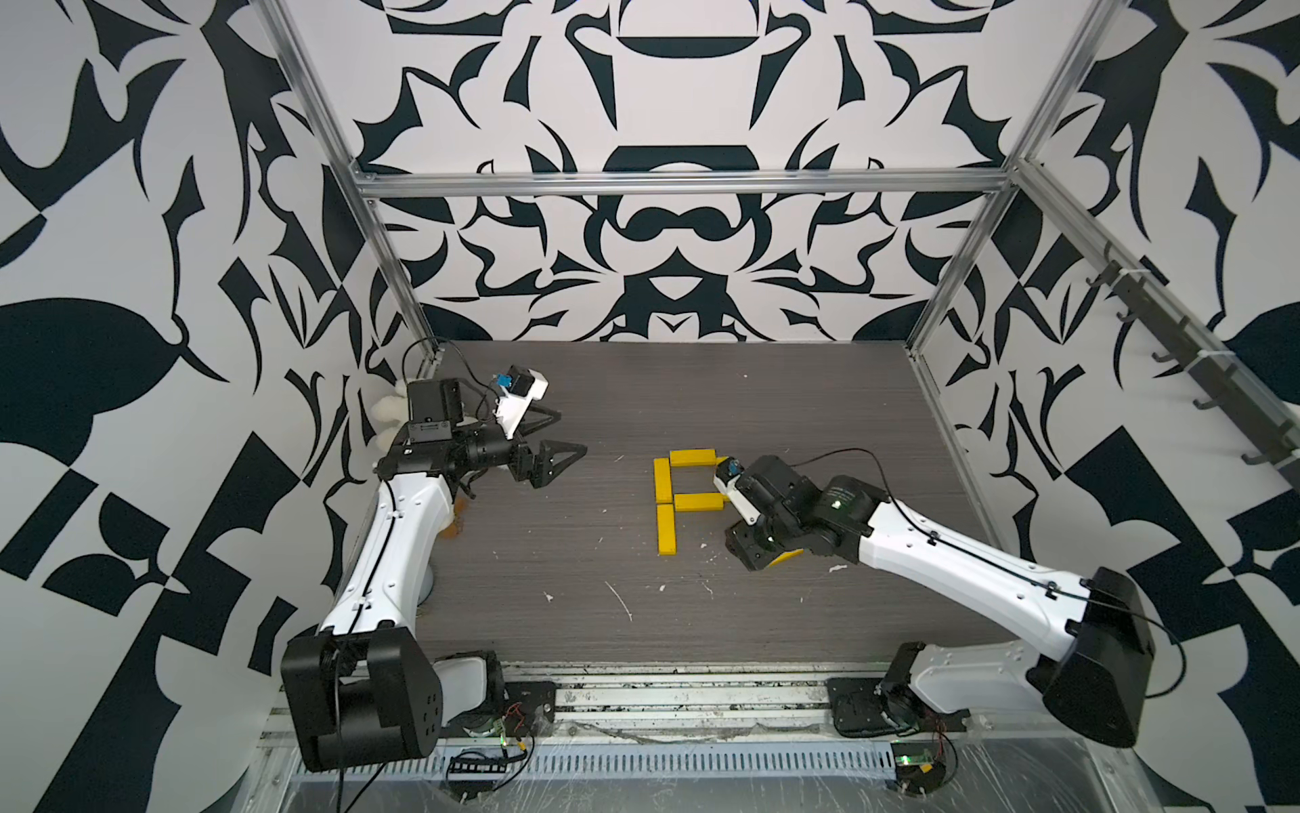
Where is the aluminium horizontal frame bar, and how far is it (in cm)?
(472, 182), 94.4 cm
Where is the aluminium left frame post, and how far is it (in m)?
(287, 49), 0.761 m
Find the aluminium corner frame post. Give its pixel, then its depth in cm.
(1081, 56), 77.8 cm
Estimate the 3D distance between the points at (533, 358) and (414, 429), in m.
0.620
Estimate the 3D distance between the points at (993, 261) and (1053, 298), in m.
0.178
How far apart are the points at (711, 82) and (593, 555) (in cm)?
81.8
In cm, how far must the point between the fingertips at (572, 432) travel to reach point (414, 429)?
22.0
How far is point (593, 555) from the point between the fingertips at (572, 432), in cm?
27.2
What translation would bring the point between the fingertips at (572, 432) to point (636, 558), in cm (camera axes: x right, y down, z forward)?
9.0, 23.3, 14.6
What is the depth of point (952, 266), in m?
1.097
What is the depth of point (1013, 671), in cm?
51.0
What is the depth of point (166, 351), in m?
0.599
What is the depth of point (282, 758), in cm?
71.8
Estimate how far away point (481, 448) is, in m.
0.668
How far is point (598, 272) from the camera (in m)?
1.129
